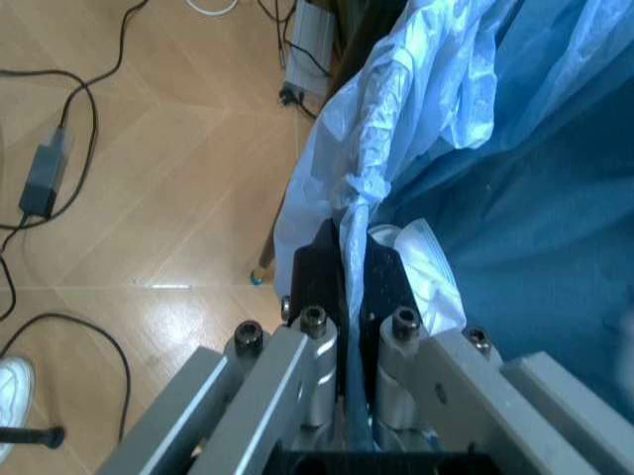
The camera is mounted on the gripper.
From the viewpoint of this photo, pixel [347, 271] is 10.2 centimetres away.
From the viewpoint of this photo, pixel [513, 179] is 20.7 centimetres away.
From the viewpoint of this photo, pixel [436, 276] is 24.6 centimetres away.
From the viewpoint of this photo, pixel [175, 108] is 87.9 centimetres away.
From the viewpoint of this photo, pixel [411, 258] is 24.3 centimetres away.
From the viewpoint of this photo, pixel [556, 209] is 19.9 centimetres away.
